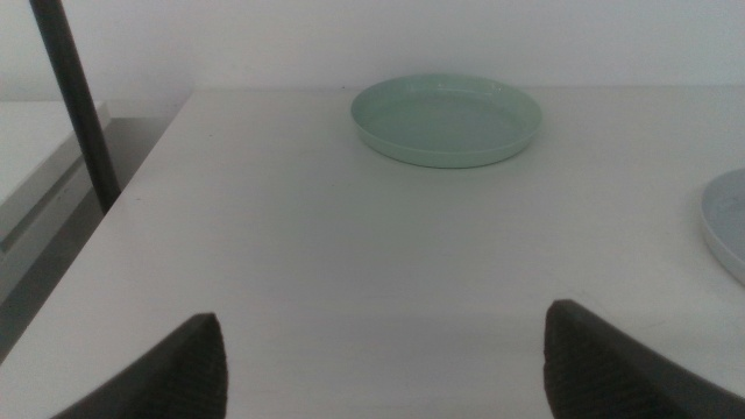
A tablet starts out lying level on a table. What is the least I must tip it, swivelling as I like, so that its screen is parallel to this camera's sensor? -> around 57 deg
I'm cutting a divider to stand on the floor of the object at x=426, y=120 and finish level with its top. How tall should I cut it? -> around 1.8 centimetres
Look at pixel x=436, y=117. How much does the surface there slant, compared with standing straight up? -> around 89 deg
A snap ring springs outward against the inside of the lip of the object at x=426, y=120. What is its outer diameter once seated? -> around 17.6 centimetres
